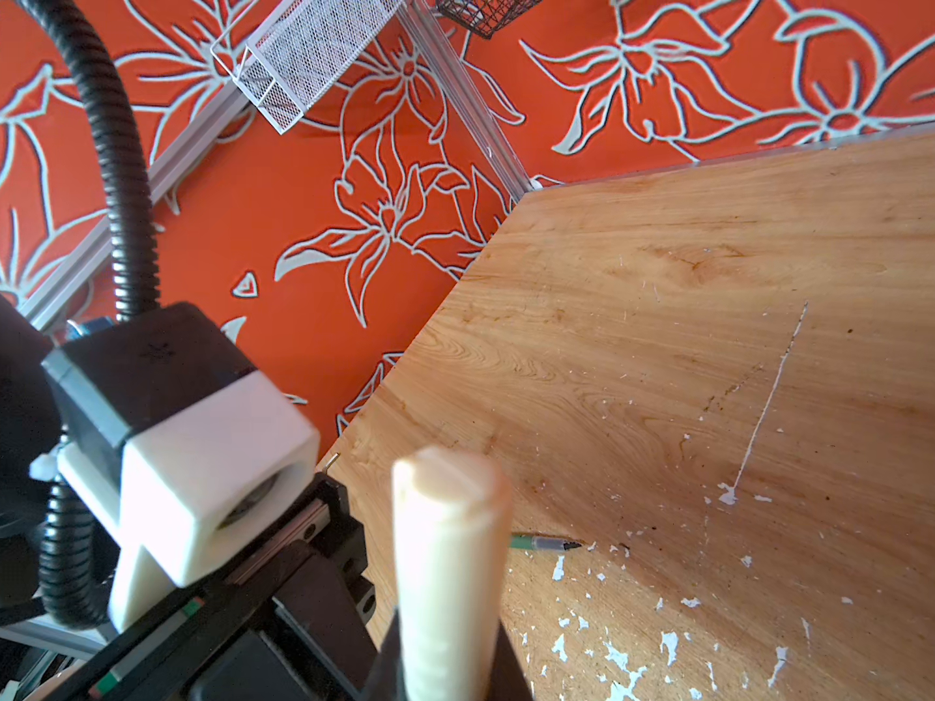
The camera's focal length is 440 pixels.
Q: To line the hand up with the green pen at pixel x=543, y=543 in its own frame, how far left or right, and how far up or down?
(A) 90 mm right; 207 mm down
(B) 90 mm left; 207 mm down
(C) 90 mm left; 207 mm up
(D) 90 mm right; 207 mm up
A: (A) 90 mm right; 207 mm down
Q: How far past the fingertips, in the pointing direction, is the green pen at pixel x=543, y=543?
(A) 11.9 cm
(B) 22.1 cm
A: (B) 22.1 cm
